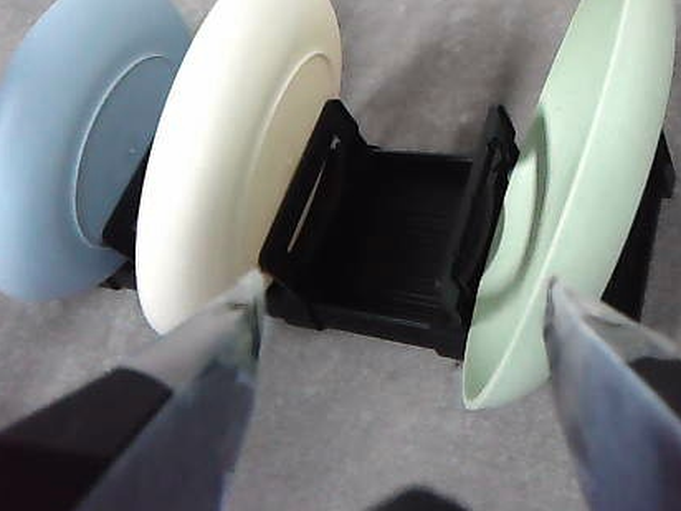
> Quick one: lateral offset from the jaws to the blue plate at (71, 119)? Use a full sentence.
Lining my fingers up with the blue plate at (71, 119) takes a sideways move of 17.0 cm to the left.
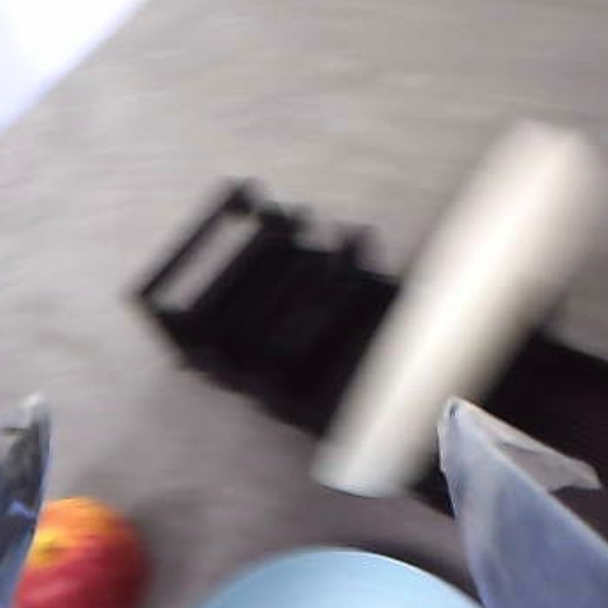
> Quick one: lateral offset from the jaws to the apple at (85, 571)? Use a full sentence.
Lining my fingers up with the apple at (85, 571) takes a sideways move of 8.5 cm to the left.
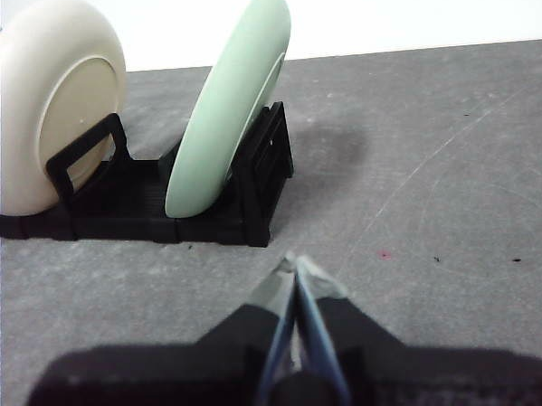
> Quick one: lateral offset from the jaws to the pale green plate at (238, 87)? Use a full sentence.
Lining my fingers up with the pale green plate at (238, 87) takes a sideways move of 3.5 cm to the left.
